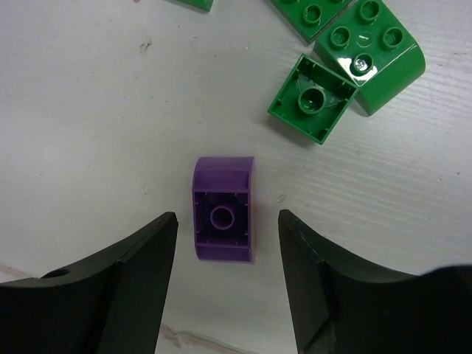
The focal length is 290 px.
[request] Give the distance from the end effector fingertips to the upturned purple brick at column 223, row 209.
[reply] That's about 1.1cm.
